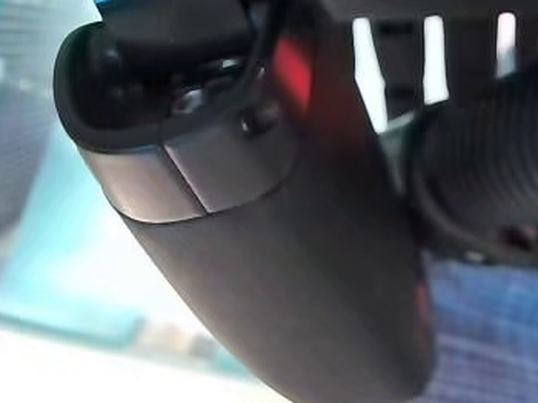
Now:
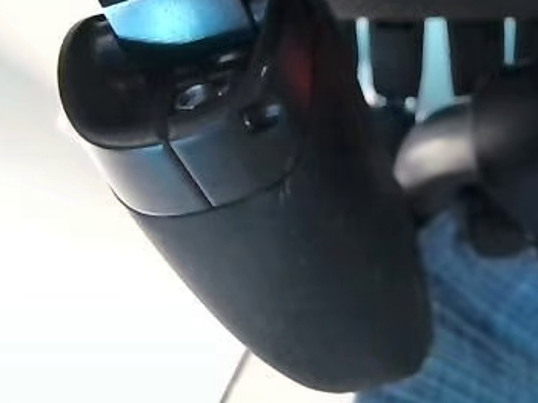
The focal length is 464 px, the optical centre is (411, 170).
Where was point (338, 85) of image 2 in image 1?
on the gripper
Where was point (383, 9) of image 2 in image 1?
on the gripper
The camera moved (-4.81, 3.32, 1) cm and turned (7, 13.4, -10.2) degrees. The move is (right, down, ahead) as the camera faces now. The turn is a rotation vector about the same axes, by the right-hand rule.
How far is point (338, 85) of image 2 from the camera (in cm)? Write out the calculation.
Same point in image 1: it moves with the camera, so can't triangulate
Estimated depth: about 6.2 cm
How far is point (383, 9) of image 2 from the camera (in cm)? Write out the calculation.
Same point in image 1: it moves with the camera, so can't triangulate
Estimated depth: about 7.4 cm
